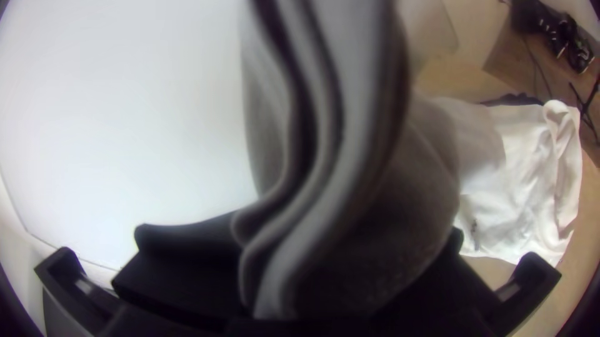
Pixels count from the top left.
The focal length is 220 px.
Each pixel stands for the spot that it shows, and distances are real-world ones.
Point (176,157) lies at a distance from point (249,200) of about 28.9 centimeters.
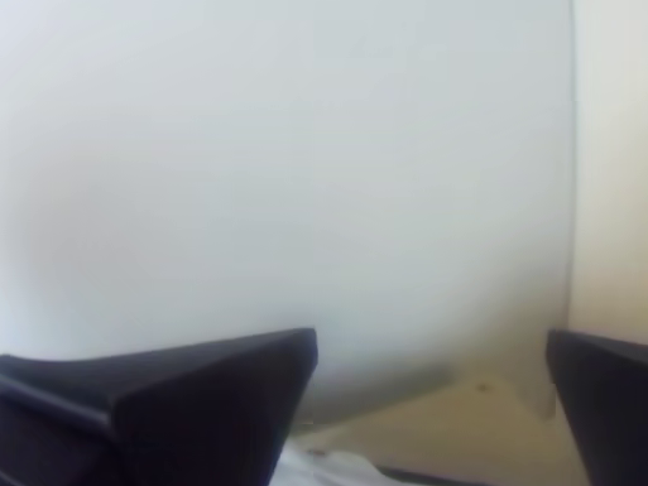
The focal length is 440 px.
Point (449,307) lies at a distance from point (617,298) of about 30.7 centimeters.
